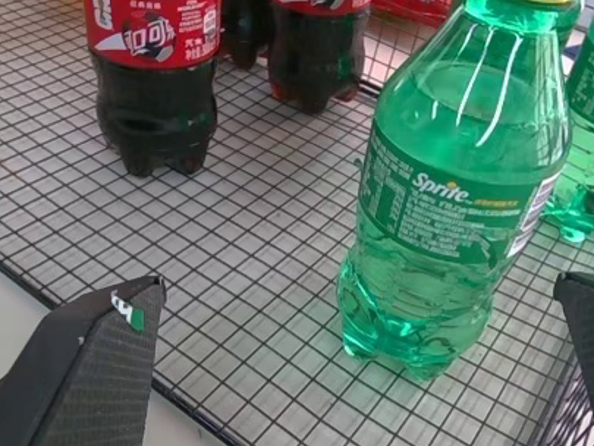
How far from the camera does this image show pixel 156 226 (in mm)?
292

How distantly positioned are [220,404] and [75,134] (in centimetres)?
20.1

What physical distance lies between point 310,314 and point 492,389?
8.5cm

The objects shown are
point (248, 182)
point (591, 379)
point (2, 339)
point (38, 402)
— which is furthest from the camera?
point (248, 182)

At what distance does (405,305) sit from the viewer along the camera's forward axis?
21.4 centimetres

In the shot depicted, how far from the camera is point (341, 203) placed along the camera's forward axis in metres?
0.327

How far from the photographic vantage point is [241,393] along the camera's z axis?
0.737 feet

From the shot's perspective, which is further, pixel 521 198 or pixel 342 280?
pixel 342 280

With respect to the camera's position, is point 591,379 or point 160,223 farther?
point 160,223

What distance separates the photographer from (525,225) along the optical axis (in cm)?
19.1

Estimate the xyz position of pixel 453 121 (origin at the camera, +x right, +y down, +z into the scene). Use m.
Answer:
(0.046, -0.030, 0.170)

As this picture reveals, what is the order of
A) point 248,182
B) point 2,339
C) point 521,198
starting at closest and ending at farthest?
point 521,198 < point 2,339 < point 248,182

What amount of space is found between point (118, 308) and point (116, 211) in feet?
0.749

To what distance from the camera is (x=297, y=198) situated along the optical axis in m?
0.324

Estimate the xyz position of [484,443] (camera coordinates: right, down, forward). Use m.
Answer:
(0.075, 0.087, 0.222)

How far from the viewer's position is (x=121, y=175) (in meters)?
0.320

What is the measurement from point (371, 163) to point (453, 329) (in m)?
0.074

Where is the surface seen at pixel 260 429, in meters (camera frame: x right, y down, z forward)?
(-0.014, 0.078, 0.214)

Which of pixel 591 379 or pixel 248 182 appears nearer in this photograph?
pixel 591 379

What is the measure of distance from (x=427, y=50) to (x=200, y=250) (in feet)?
0.492

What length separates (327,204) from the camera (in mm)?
324

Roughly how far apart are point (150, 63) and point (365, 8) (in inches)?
5.63

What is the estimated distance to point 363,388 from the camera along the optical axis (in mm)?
235
